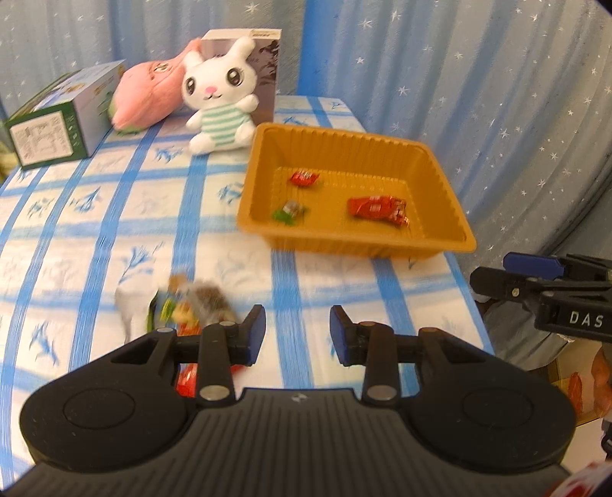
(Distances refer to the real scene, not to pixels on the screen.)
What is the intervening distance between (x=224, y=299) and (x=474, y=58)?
72.1 centimetres

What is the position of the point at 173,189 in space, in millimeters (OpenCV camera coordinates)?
(-184, -78, 388)

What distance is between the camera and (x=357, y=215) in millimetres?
390

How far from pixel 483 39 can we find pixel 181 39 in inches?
29.77

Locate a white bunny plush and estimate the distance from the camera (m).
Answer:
(220, 99), 0.389 m

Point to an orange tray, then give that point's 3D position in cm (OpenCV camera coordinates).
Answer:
(451, 213), at (20.0, -3.7, 33.5)

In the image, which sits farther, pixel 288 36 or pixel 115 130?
pixel 288 36

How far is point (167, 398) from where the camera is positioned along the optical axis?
0.054 metres

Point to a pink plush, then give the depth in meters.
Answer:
(149, 95), 0.423 meters

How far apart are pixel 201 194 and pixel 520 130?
89.4 centimetres

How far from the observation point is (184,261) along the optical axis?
318 mm

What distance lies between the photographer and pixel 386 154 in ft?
1.389

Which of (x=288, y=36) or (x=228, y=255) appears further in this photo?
(x=288, y=36)

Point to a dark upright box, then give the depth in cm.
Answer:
(264,64), 42.1 cm

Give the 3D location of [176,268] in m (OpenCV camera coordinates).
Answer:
(-0.141, 0.030, 0.310)

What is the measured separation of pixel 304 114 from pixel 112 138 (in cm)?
41.7

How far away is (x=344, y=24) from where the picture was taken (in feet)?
1.755

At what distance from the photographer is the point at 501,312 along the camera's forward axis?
100.8cm

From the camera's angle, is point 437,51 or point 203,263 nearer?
point 203,263

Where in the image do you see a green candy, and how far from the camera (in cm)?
[287,211], 35.9 cm

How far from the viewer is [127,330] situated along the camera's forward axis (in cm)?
23.4

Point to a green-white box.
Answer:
[57,118]

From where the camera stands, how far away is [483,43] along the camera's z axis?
1.456ft
